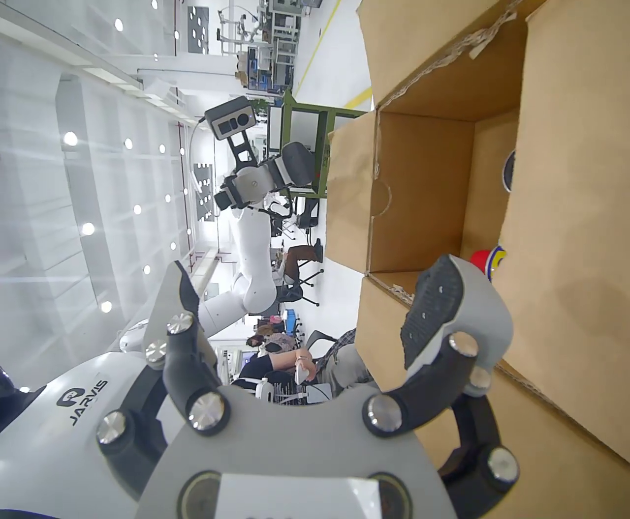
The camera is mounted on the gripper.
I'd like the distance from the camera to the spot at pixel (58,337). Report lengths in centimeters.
355.7 centimeters

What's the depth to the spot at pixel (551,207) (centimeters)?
12.3 centimeters

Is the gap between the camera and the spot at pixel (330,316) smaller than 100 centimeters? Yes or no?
no

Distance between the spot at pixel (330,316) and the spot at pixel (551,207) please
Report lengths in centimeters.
316.0 centimeters

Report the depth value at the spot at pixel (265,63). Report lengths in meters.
4.986 meters

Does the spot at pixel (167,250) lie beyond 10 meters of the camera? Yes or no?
no

